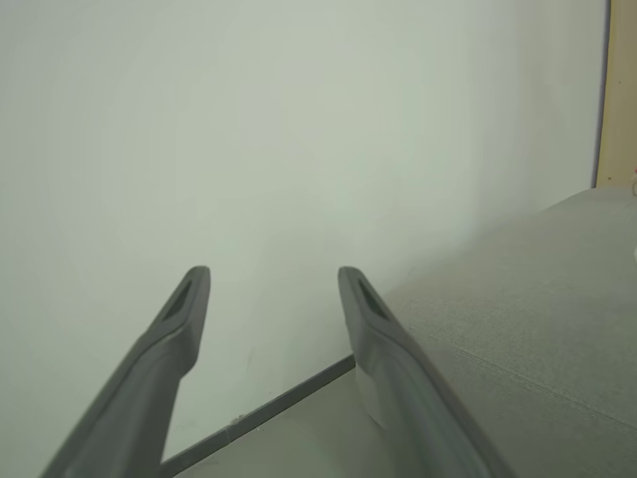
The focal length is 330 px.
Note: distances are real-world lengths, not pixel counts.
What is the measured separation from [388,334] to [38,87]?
650 millimetres

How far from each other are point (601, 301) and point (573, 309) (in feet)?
0.143

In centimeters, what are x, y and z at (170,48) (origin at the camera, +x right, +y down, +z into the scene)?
(-26.3, -34.0, 55.5)

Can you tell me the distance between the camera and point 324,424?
0.786 metres

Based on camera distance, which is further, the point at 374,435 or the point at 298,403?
the point at 298,403

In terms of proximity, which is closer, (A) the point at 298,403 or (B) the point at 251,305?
(B) the point at 251,305

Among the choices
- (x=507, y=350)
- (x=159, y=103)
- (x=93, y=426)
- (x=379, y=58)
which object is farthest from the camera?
(x=379, y=58)

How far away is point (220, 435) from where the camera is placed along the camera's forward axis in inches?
28.89

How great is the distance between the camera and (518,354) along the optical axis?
433 mm

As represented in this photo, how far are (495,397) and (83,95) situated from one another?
2.490 ft

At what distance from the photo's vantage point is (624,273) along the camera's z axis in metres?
0.545

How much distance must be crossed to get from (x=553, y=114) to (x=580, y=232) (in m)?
0.858

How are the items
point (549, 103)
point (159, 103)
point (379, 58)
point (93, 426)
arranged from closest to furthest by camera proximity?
point (93, 426) → point (159, 103) → point (379, 58) → point (549, 103)

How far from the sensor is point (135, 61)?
0.528 metres

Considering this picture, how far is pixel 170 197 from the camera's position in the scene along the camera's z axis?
597 millimetres

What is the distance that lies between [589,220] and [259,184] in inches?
30.45

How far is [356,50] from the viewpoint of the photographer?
0.771 m

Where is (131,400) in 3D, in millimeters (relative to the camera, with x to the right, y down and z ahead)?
(-37, 32, 58)

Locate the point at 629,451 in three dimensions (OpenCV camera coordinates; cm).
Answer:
(31.1, 21.1, 32.4)

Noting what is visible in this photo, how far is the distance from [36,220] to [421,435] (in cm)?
64.7

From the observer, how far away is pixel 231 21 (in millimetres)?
605

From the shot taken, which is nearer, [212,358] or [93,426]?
[93,426]

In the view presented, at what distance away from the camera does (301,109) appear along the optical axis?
0.720m
